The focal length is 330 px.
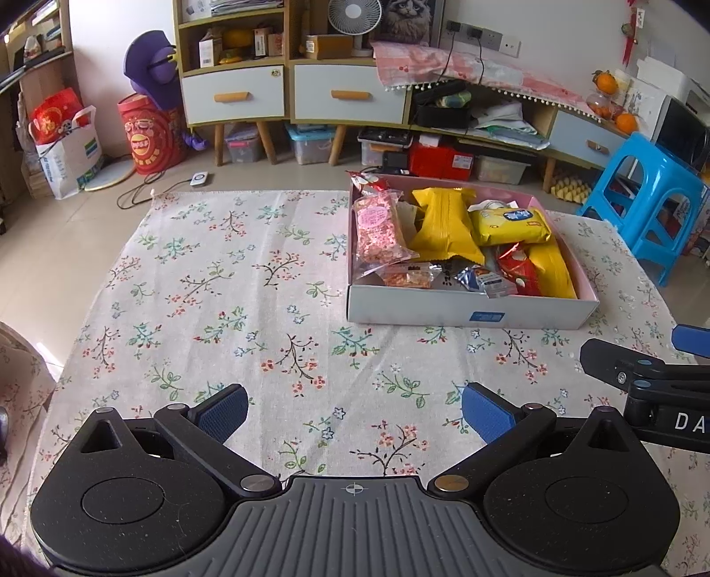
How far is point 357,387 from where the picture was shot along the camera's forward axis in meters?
0.254

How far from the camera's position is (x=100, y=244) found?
848 millimetres

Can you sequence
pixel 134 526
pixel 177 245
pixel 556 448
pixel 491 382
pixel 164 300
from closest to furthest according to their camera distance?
1. pixel 134 526
2. pixel 556 448
3. pixel 491 382
4. pixel 164 300
5. pixel 177 245

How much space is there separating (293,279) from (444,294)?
0.493 ft

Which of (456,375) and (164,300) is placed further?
(164,300)

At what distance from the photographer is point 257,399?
9.53 inches

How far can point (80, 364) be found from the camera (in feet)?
0.785

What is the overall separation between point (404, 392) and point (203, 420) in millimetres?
180

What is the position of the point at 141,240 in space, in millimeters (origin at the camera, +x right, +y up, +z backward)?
(-276, 85, -356)

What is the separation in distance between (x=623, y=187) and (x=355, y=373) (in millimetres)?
1513

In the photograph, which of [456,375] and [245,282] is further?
[245,282]

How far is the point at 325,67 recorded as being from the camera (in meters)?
0.825

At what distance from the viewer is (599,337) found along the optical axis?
0.294 metres

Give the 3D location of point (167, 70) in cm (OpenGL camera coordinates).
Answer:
(-66.2, 82.8, -79.7)

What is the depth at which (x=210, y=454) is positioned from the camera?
2.71 inches

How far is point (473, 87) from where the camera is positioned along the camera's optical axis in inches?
35.48

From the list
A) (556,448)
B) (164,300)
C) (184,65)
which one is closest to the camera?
(556,448)

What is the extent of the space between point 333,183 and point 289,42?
1.689ft

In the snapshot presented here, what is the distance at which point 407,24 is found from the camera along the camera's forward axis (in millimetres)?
876

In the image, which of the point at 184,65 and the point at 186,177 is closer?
the point at 184,65

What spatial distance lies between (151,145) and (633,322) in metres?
1.515

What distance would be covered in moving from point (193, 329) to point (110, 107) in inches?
61.16

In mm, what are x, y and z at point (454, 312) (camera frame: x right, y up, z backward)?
(84, -5, -275)
